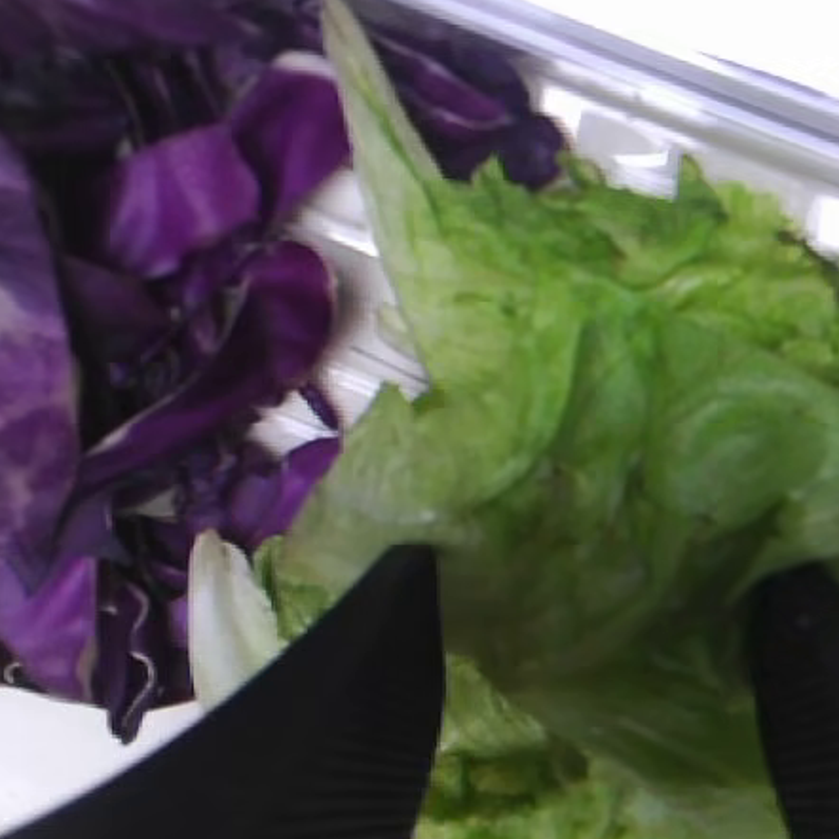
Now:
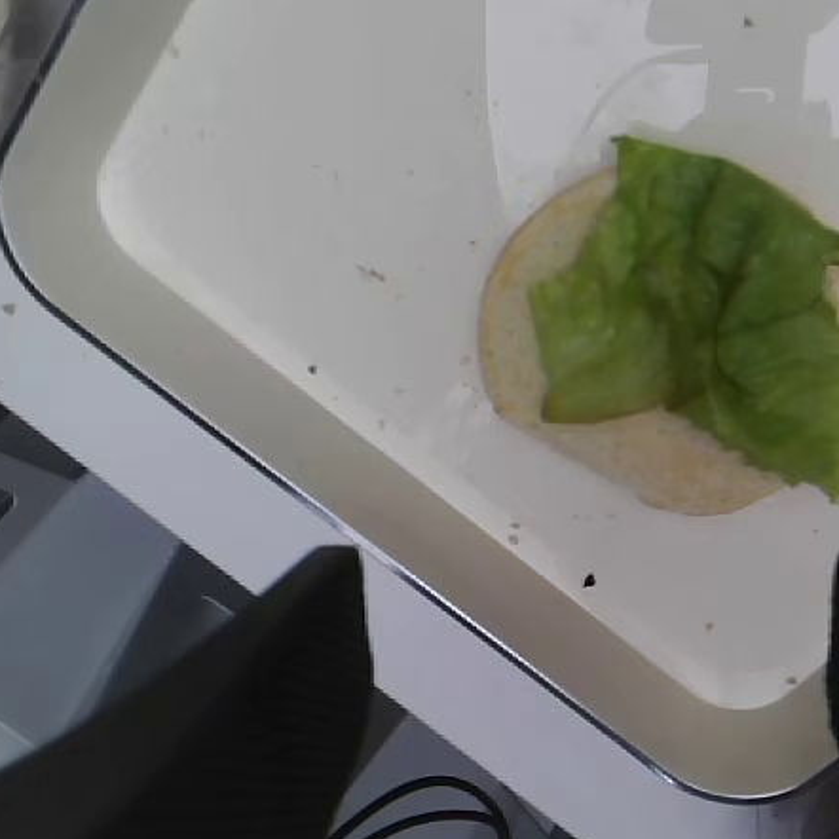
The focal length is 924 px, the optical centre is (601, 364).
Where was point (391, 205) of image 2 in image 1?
out of view
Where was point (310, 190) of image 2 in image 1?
out of view
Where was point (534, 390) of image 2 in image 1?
out of view
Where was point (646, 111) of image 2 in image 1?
out of view
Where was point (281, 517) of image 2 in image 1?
out of view
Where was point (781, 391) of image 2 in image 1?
out of view
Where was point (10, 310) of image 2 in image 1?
out of view
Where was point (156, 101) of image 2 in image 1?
out of view
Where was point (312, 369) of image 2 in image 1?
out of view
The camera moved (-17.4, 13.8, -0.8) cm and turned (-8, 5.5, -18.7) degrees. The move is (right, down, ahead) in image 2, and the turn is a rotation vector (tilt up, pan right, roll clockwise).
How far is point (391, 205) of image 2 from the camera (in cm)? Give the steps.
Same point in image 1: out of view, so can't triangulate
Estimated depth ≈ 23.1 cm
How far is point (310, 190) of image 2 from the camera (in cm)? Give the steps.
Same point in image 1: out of view, so can't triangulate
Estimated depth ≈ 23.3 cm
